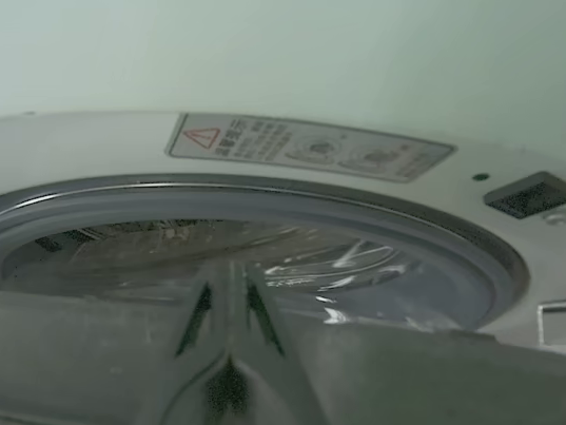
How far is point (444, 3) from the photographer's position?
0.361 feet

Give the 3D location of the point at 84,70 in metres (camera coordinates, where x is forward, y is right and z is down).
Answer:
(0.118, -0.046, -0.033)

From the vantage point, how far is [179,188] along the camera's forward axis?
0.192m

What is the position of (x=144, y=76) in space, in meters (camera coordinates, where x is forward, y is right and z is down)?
(0.121, -0.032, -0.032)

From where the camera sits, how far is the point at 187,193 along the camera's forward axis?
193 mm

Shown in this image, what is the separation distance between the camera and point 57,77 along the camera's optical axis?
0.119 m

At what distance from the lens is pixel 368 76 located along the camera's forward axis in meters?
0.124

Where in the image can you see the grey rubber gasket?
(225, 198)

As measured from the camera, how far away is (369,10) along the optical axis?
0.109 meters

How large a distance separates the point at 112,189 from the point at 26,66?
8.1 centimetres

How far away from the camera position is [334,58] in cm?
12.0

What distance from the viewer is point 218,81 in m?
0.124

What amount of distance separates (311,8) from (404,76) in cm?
2.8
